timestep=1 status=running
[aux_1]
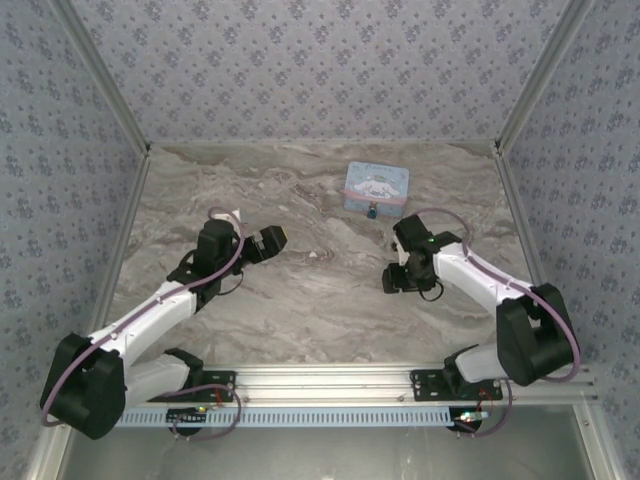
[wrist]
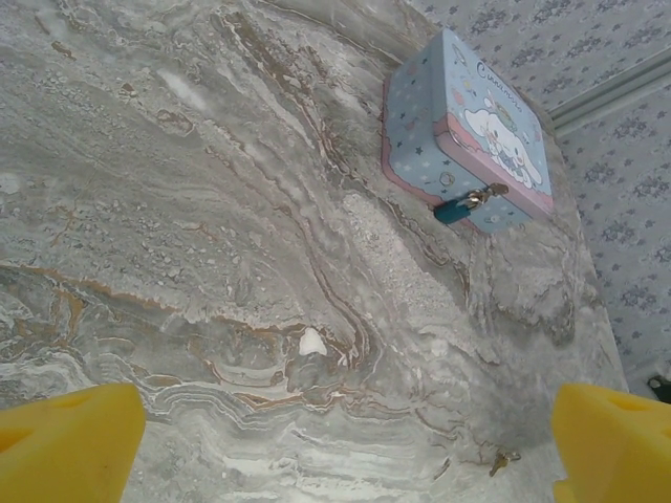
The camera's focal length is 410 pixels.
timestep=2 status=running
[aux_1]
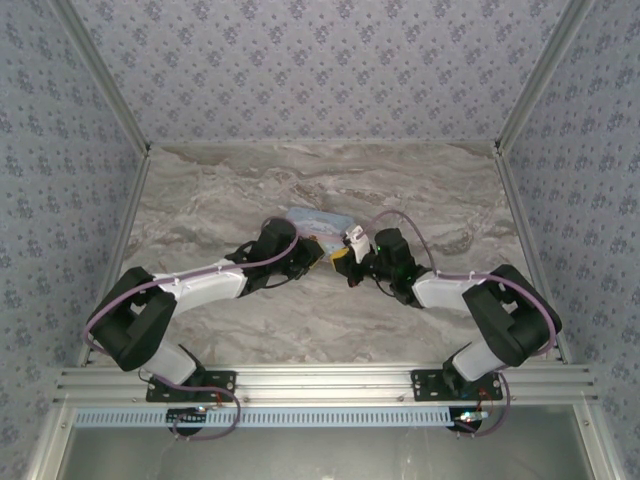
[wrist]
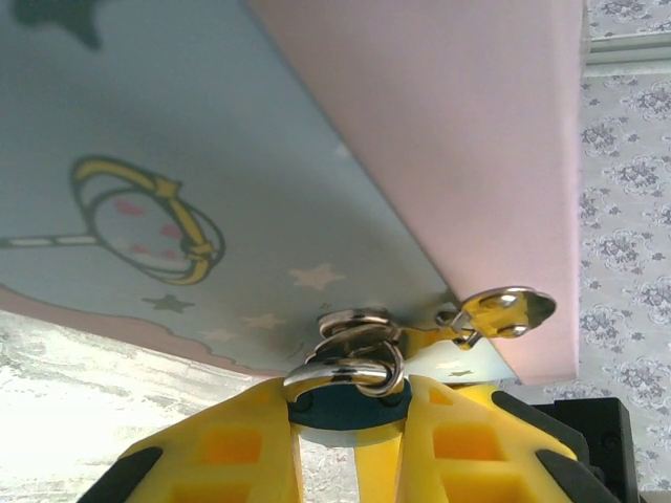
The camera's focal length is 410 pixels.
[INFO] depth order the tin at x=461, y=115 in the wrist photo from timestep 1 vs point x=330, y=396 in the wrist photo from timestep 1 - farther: The tin at x=461, y=115 in the wrist photo from timestep 1
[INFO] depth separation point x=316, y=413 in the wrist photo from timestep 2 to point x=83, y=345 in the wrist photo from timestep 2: 5.3 cm
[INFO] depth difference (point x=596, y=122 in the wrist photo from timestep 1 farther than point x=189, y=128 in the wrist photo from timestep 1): 51.0 cm
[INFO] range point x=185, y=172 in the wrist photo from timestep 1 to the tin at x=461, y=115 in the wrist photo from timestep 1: 22.1 cm
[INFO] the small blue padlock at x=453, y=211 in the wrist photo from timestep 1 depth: 39.3 cm
